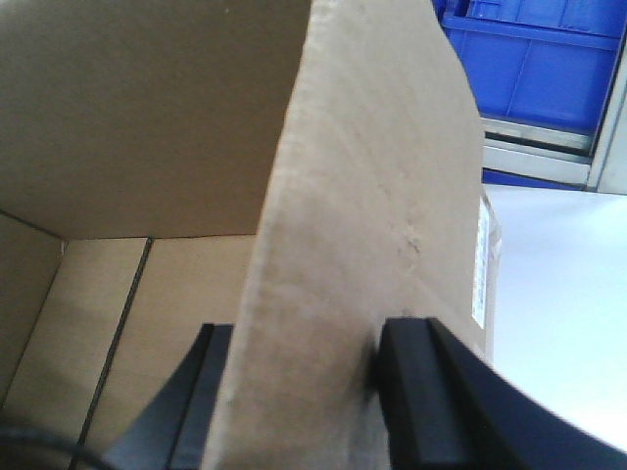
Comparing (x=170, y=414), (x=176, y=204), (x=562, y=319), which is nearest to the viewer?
(x=170, y=414)

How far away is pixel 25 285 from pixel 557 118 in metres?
0.783

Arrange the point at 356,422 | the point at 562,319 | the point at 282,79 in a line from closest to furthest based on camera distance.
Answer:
the point at 356,422, the point at 282,79, the point at 562,319

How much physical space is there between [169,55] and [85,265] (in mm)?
317

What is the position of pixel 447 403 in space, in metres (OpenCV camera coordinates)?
(0.022, 0.030, 0.078)

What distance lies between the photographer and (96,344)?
395 mm

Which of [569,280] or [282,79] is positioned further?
[569,280]

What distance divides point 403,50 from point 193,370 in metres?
0.098

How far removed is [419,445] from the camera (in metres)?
0.070

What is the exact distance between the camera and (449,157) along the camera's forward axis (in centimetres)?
16.9

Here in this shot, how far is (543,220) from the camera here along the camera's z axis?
745mm

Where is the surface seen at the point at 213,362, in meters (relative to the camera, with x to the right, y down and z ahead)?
(-0.018, 0.027, 0.088)

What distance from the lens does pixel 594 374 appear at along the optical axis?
0.523 meters

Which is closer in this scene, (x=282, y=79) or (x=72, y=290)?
(x=282, y=79)

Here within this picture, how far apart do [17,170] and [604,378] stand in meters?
0.587

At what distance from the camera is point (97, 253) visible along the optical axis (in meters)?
0.429

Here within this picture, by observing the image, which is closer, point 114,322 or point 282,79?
point 282,79

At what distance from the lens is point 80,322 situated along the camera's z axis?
0.408 metres

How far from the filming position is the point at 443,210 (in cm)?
16.1

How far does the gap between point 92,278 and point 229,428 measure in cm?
39.6

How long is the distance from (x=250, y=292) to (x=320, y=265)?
0.68 inches

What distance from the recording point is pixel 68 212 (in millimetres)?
381

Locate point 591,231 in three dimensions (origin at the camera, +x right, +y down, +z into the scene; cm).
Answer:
(41.0, 2.3, 71.2)
